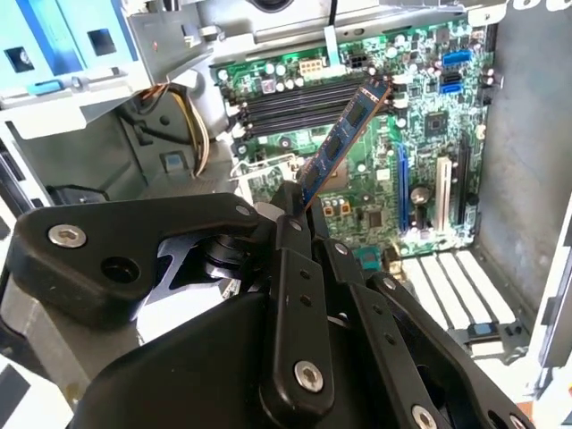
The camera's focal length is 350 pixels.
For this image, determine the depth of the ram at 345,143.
about 5.4 inches

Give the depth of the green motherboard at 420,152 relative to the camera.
about 13.9 inches

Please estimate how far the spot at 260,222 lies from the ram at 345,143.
about 1.9 inches

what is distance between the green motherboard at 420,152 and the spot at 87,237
about 13.3 inches

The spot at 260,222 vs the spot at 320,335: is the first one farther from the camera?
yes

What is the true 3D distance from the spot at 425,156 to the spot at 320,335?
about 12.7 inches

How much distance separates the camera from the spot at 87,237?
about 2.8 inches

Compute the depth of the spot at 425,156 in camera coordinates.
about 14.0 inches

